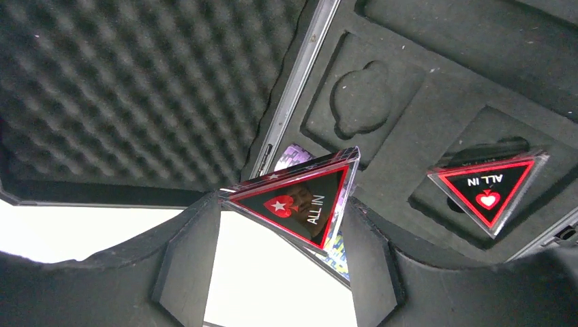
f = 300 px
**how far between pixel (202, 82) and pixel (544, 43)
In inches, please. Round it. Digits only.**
9

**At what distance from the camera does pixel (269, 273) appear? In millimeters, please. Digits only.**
432

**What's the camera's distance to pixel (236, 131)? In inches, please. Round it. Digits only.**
11

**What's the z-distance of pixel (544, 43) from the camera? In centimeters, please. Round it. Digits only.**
17

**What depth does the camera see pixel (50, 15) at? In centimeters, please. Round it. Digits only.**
18

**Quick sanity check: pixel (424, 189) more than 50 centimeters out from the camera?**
nope

